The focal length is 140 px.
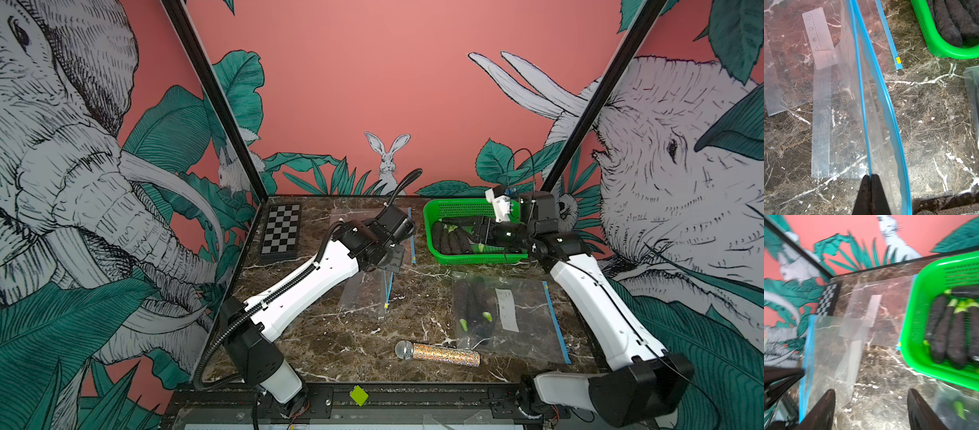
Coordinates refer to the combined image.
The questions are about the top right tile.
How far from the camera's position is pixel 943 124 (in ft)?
1.04

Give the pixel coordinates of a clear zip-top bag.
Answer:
(845,121)

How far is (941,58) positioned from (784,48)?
370mm

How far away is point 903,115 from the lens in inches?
12.60

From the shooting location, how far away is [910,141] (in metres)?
0.32

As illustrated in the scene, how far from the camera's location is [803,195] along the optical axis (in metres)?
0.32

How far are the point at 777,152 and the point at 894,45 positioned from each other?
1.158 feet

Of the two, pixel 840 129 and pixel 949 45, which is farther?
pixel 840 129

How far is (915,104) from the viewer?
320 millimetres

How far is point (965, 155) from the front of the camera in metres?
0.31

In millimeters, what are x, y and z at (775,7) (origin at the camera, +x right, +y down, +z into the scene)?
(-238, -232, 342)

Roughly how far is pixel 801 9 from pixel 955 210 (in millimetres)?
538

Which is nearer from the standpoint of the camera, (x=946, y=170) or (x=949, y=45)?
(x=949, y=45)

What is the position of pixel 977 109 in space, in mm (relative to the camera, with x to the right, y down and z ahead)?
(222, 3, 298)

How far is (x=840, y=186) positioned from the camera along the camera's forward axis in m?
0.32

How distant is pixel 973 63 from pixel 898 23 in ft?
0.63

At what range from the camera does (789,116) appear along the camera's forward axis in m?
0.33

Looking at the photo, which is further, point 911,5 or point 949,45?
point 911,5
